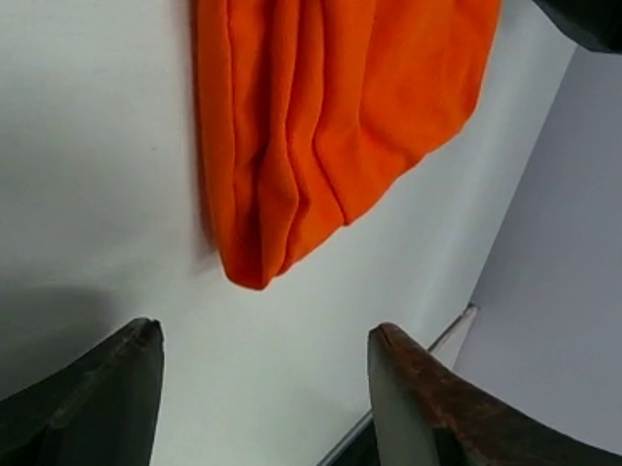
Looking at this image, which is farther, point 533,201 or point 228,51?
point 533,201

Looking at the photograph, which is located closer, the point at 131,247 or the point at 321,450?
the point at 131,247

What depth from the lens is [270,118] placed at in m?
0.148

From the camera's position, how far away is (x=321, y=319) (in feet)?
0.934

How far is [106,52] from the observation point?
4.62 inches

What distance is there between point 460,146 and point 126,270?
26.6 centimetres

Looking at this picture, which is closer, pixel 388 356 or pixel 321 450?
pixel 388 356

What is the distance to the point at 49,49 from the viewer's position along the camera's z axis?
0.106m

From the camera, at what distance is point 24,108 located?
0.106 m

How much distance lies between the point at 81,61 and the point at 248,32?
0.035m

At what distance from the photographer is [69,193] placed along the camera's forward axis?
0.403ft

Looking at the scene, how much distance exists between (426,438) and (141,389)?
60 mm

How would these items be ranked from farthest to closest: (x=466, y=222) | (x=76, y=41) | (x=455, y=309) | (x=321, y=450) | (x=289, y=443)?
(x=455, y=309), (x=466, y=222), (x=321, y=450), (x=289, y=443), (x=76, y=41)

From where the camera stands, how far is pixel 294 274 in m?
0.235

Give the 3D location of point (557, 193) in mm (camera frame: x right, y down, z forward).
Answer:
(251, -40, 678)

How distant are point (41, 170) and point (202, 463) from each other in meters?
0.152

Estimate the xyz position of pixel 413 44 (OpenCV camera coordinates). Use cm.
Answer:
(2.6, -4.8, 17.0)

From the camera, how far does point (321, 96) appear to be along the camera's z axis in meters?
0.151

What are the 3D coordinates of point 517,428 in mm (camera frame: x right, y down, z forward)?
(27, 26, 86)

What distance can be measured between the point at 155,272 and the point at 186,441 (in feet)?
0.265

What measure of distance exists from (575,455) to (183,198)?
0.107 meters

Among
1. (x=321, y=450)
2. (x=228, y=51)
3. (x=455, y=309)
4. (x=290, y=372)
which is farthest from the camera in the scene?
(x=455, y=309)

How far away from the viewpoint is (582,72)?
0.647 metres
